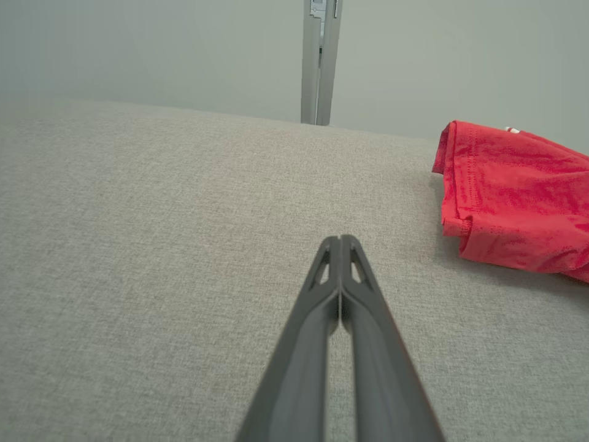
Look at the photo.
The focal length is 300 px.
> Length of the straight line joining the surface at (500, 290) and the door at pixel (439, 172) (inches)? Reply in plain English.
I can't spot any door.
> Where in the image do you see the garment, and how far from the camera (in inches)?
(556, 209), 8.0 inches
